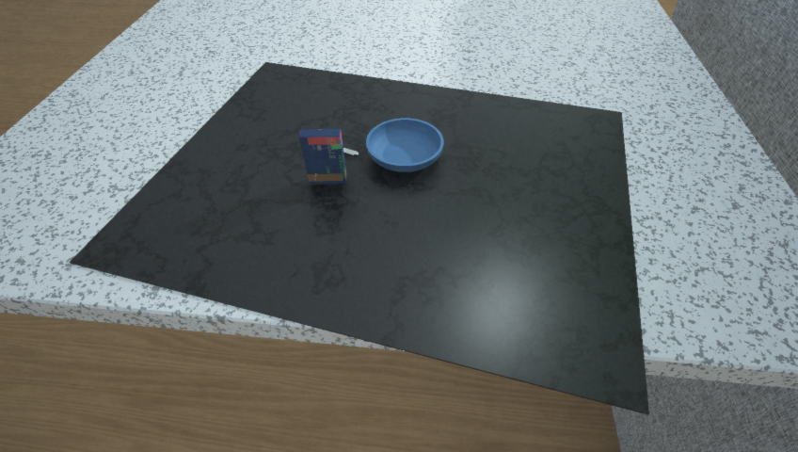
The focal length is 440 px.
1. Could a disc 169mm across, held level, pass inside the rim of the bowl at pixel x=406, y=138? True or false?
false
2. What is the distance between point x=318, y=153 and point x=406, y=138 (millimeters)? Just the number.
118
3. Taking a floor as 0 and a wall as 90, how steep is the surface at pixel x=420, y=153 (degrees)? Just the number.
0
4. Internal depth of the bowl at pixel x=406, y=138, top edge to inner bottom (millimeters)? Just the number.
18
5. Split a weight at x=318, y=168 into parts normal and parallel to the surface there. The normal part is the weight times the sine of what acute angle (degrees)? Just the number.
0
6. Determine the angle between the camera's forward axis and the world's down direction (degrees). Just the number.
42
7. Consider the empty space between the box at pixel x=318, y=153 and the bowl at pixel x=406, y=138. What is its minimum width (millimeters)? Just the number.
28
